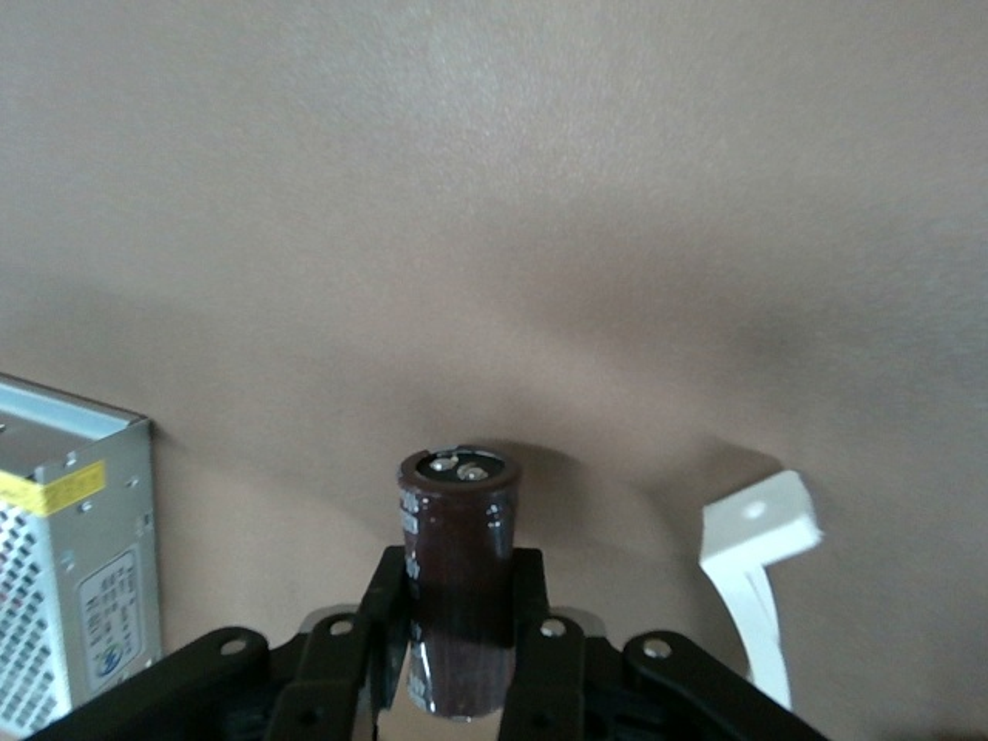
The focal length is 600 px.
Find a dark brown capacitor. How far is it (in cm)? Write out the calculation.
Pixel: (459, 571)
Opposite edges: (408, 583), (510, 583)
Size in the image = 510 - 408 = 102 px
True size ≈ 2.4 cm
Depth = focal length × true size / size in the image = 600 × 2.4 / 102 = 14.1 cm
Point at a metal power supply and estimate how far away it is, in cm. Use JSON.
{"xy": [60, 556], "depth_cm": 17.8}
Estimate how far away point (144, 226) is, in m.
0.18
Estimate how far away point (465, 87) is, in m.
0.14
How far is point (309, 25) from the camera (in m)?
0.15
